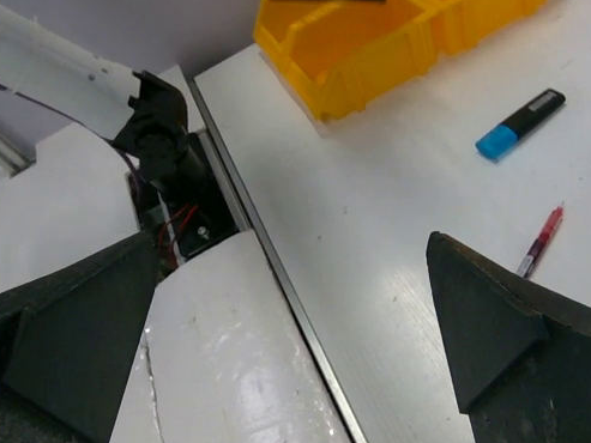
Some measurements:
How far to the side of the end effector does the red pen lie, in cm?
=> Right 21.5 centimeters.
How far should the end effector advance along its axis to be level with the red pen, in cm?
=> 15.4 centimeters.
